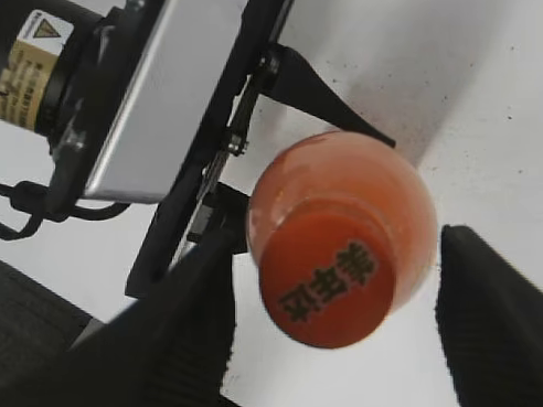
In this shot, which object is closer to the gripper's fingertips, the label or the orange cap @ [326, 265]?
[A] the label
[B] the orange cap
[B] the orange cap
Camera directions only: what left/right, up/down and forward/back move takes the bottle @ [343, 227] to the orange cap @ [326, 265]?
Left 0.4 cm, then down 0.8 cm, then back 0.2 cm.
